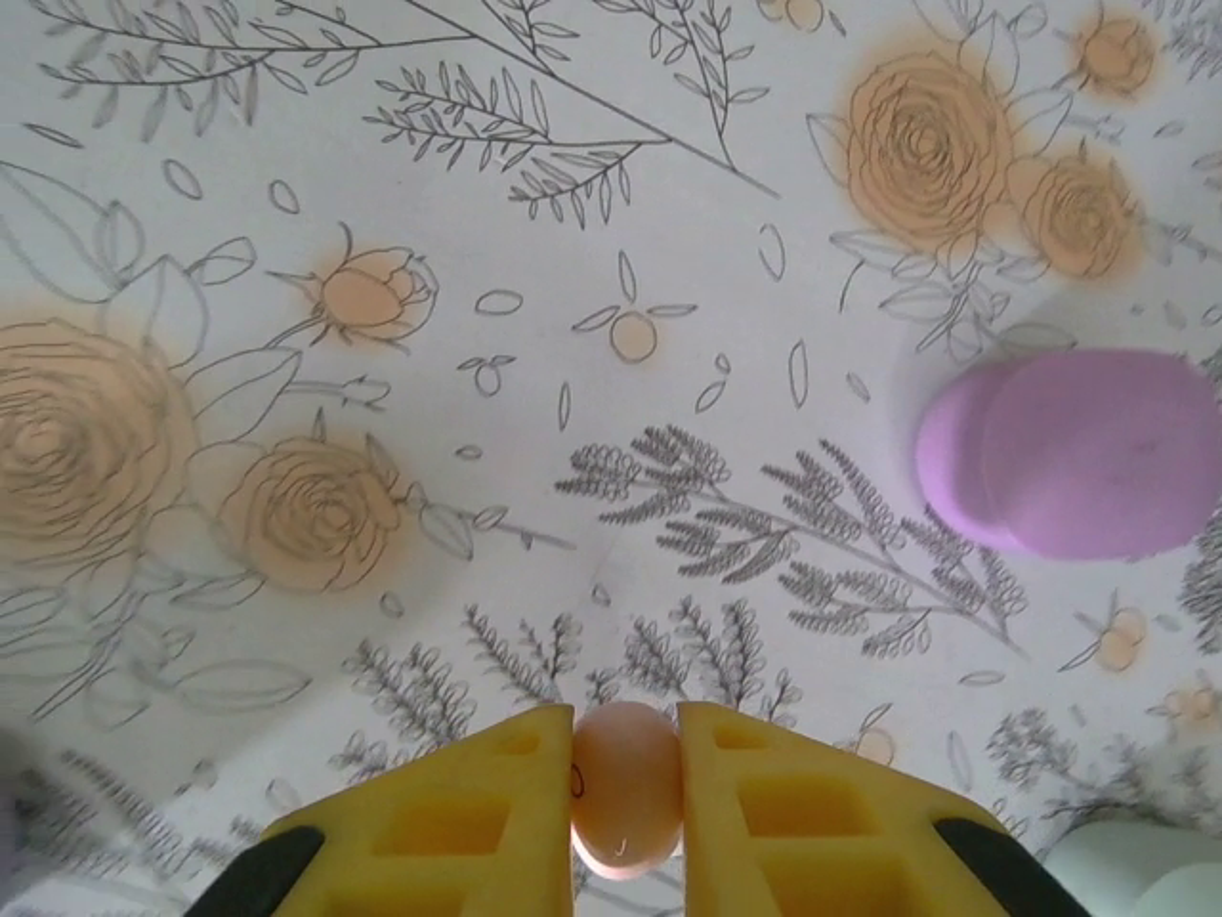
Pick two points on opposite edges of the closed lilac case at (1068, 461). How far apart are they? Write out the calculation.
Real span ≈ 3.9 cm
Edge pixels: (1068, 350), (1068, 560)
Span in pixels = 560 - 350 = 210 px
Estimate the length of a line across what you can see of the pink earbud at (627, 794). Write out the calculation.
Real span ≈ 2.1 cm
Edge pixels: (627, 702), (627, 879)
Span in pixels = 879 - 702 = 177 px
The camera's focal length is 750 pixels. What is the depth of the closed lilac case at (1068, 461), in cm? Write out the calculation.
Distance from the camera = focal length · real span / span in pixels = 750 · 3.9 / 210 = 13.9 cm
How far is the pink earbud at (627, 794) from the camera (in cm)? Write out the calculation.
Distance from the camera = focal length · real span / span in pixels = 750 · 2.1 / 177 = 8.9 cm
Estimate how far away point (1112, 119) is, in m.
0.169
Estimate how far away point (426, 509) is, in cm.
13.2
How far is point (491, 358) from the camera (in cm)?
13.5
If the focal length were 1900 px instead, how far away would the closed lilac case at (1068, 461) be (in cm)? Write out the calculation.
Distance from the camera = focal length · real span / span in pixels = 1900 · 3.9 / 210 = 35.3 cm
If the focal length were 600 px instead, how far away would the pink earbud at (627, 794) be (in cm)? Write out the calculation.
Distance from the camera = focal length · real span / span in pixels = 600 · 2.1 / 177 = 7.1 cm
